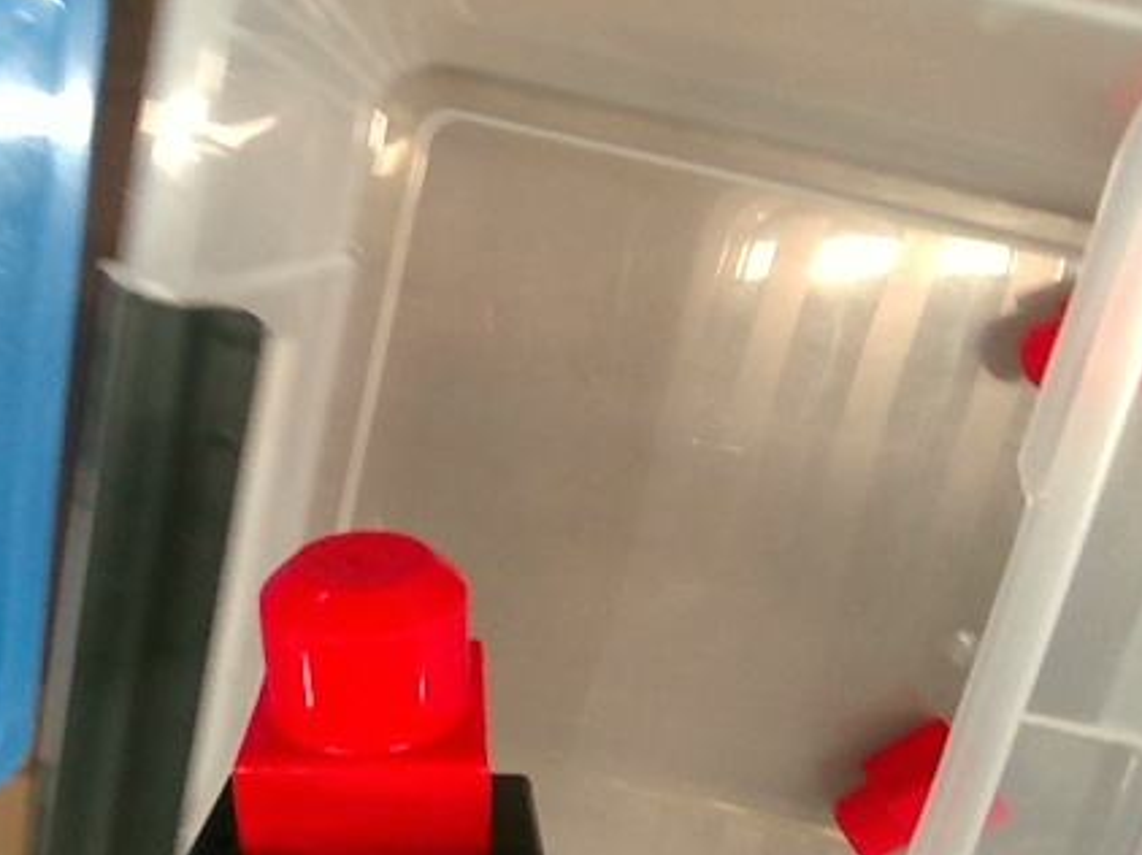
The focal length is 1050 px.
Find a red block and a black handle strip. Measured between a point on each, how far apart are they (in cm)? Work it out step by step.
Red block: at (358, 764), depth ≈ 12.7 cm
Black handle strip: at (136, 634), depth ≈ 23.6 cm
Difference across the image ≈ 5.9 cm
Depth difference = 23.6 − 12.7 = 10.9 cm
Straight-line distance = √(difference across the image² + depth difference²) = √(5.9² + 10.9²) = 12.4 cm
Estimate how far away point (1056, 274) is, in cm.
37.1
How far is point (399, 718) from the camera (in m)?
0.127
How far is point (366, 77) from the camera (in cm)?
34.2
